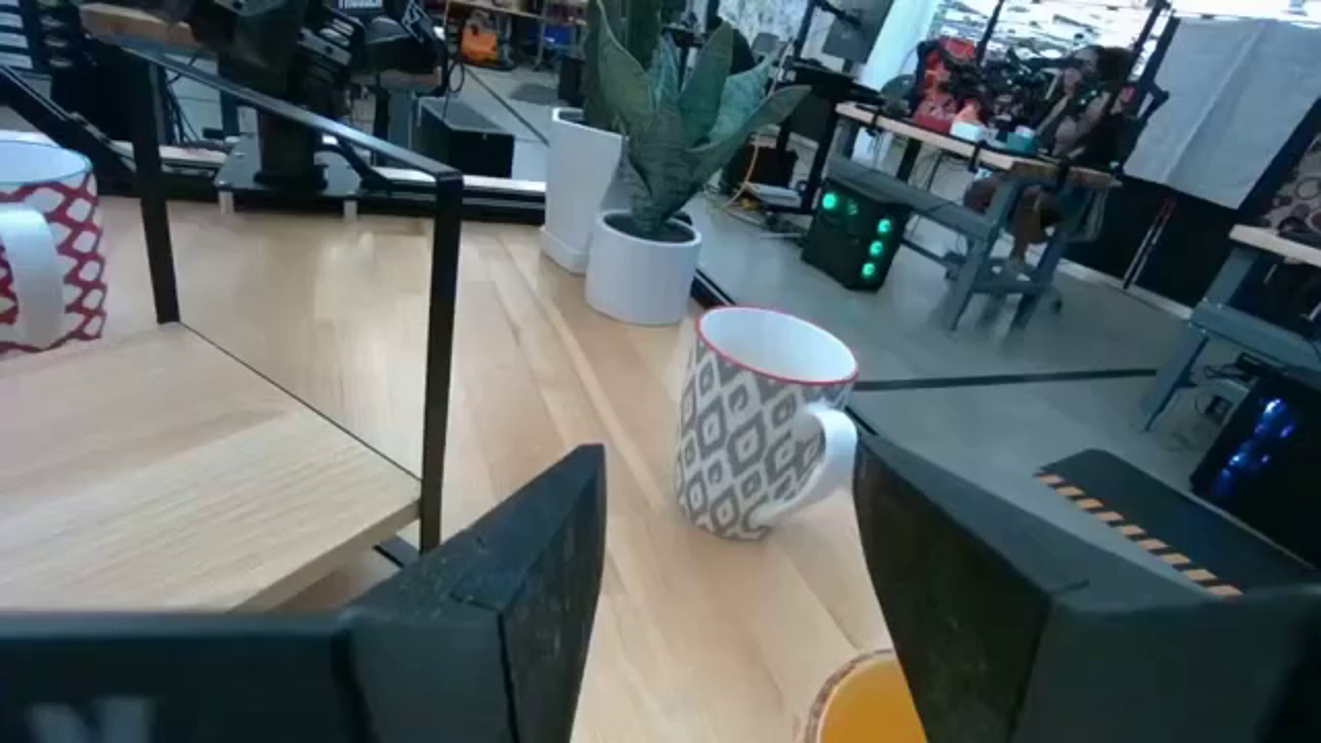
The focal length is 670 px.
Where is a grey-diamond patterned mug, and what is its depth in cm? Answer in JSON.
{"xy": [762, 442], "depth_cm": 33.4}
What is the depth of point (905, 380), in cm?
237.9
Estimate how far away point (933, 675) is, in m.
0.081
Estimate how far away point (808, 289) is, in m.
3.010
